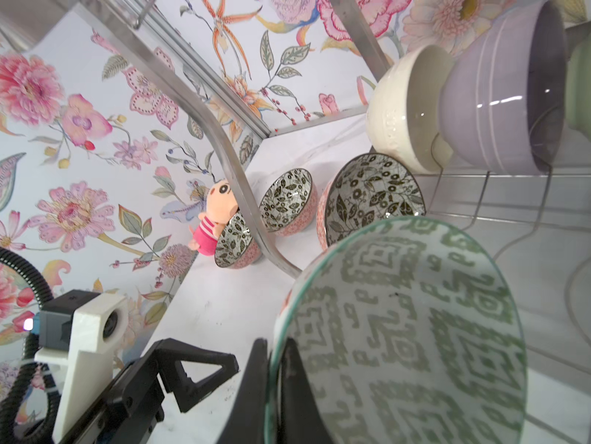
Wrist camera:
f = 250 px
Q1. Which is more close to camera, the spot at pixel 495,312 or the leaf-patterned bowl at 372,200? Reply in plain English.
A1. When the spot at pixel 495,312 and the leaf-patterned bowl at 372,200 are compared by distance to the camera, the closer is the spot at pixel 495,312.

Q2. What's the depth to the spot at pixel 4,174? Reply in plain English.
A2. In camera coordinates, the spot at pixel 4,174 has a depth of 43.9cm.

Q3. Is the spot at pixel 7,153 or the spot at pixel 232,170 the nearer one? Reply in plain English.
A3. Comparing the spot at pixel 7,153 with the spot at pixel 232,170, the nearer to the camera is the spot at pixel 232,170.

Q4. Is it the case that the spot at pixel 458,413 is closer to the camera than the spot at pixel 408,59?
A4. yep

